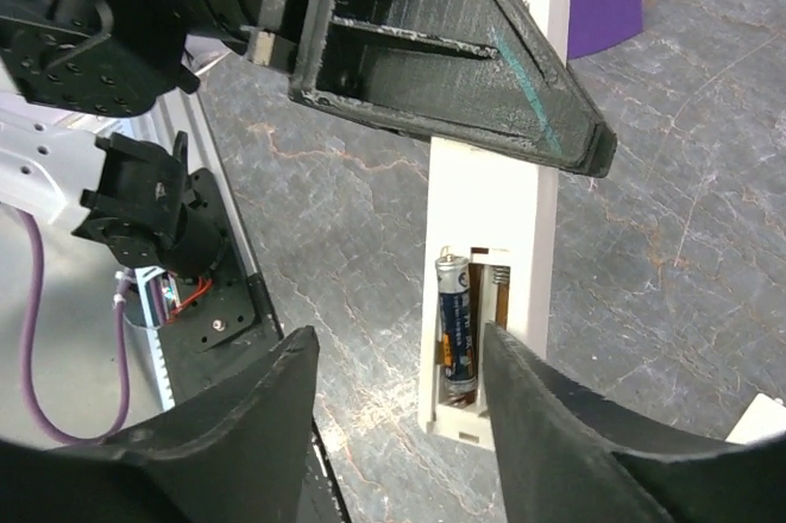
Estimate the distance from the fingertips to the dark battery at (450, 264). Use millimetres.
26

